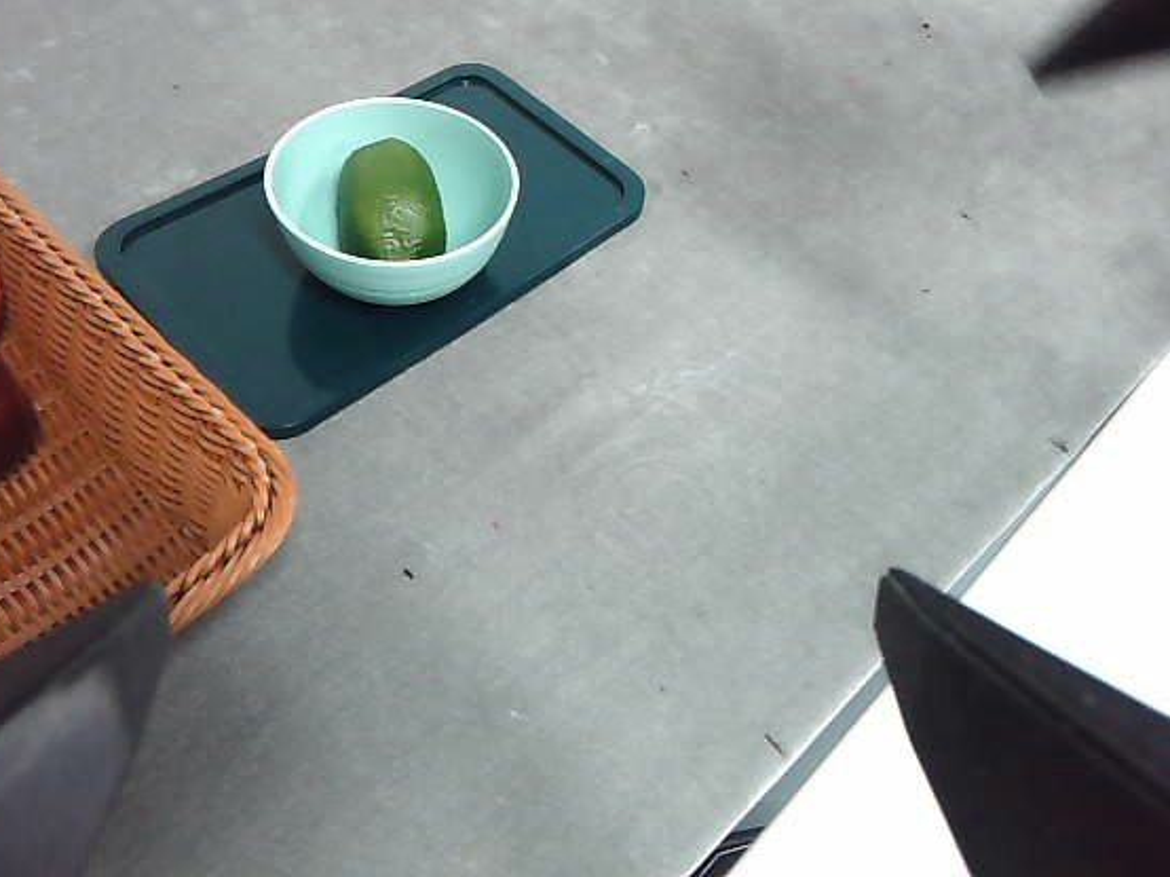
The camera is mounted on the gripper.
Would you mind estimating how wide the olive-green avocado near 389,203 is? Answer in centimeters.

5.1 cm

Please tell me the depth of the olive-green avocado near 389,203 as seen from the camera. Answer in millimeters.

460 mm

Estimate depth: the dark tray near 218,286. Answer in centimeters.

48.1 cm

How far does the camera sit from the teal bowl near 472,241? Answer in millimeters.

446 mm

